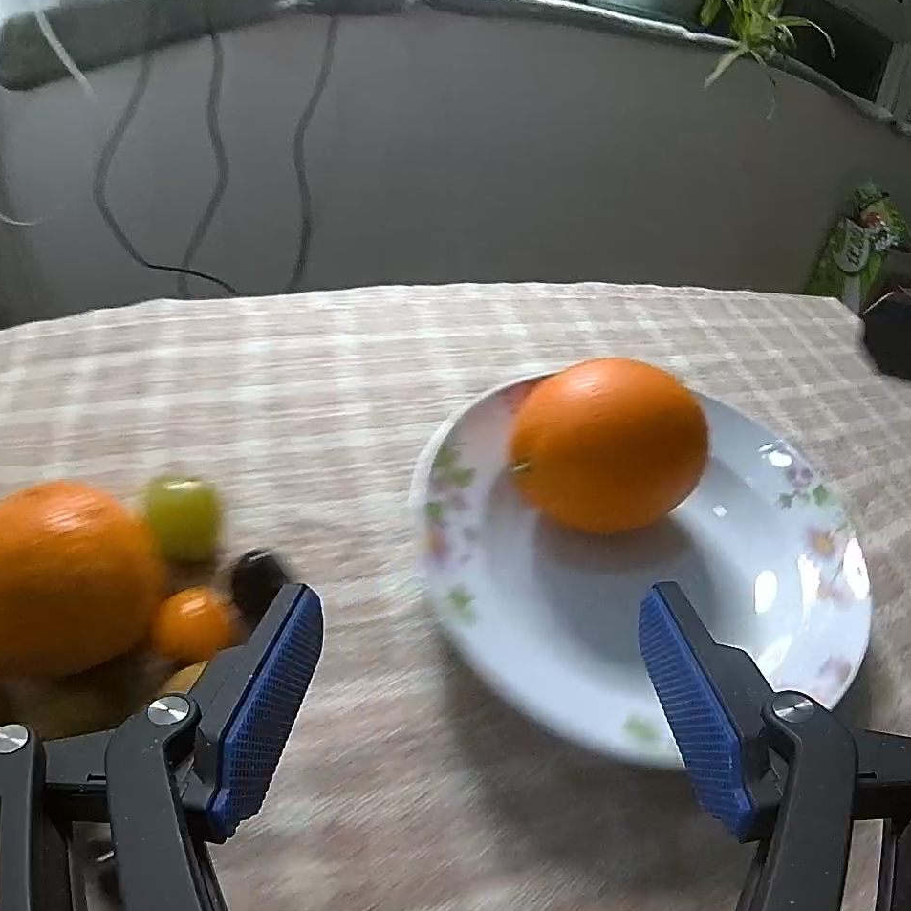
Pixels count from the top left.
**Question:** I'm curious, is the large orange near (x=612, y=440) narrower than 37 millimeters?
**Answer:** No

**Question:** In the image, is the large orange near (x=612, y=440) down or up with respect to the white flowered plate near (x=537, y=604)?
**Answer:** Up

